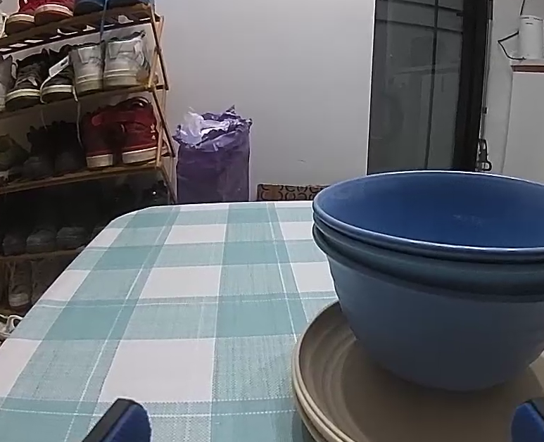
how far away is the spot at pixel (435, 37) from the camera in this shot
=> 1.930 metres
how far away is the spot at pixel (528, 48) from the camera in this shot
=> 1.781 metres
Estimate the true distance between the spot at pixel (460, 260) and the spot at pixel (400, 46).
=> 2.070 metres
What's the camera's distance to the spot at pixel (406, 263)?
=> 0.166 metres
